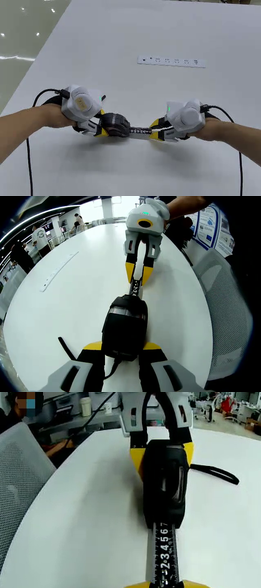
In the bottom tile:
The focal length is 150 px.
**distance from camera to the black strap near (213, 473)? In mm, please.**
242 millimeters

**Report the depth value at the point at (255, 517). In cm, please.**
16.0 centimeters

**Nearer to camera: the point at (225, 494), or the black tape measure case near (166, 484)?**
the black tape measure case near (166, 484)

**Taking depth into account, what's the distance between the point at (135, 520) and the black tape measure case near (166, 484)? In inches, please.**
2.6 inches

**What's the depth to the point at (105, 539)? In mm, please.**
171 millimeters

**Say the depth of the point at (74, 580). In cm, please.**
13.4 centimeters

